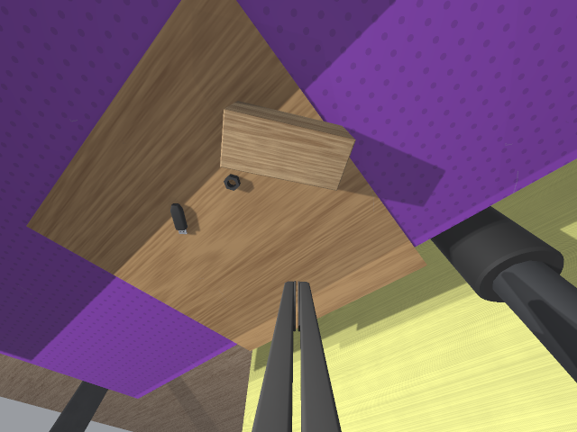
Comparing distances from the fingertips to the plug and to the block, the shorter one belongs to the block.
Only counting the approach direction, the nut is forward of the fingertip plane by 118 mm.
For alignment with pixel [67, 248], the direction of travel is left.
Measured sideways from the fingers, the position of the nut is 57 mm to the left.
